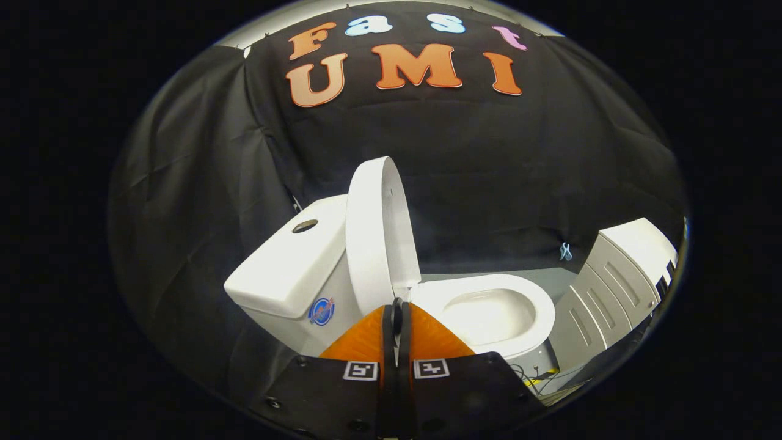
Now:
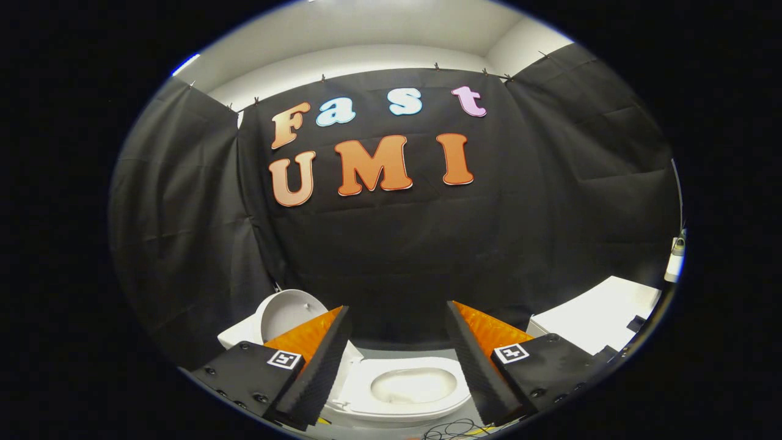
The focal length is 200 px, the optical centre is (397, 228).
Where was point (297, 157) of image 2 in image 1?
[323, 61]
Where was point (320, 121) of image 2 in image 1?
[350, 32]
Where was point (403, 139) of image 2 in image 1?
[450, 48]
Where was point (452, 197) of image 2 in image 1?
[502, 103]
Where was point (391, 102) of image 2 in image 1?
[432, 22]
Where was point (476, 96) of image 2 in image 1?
[516, 36]
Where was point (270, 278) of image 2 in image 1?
[287, 191]
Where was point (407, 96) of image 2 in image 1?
[448, 20]
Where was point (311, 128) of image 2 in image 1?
[339, 38]
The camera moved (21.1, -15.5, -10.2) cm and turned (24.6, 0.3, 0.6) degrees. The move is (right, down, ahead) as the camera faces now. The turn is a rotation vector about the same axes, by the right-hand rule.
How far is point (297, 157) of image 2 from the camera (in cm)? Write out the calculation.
Match in image 1: (323, 61)
Lens distortion: too large to triangulate
Depth by eye: about 102.2 cm
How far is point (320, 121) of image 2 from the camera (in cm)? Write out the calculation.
Match in image 1: (350, 32)
Lens distortion: too large to triangulate
Depth by eye: about 102.1 cm
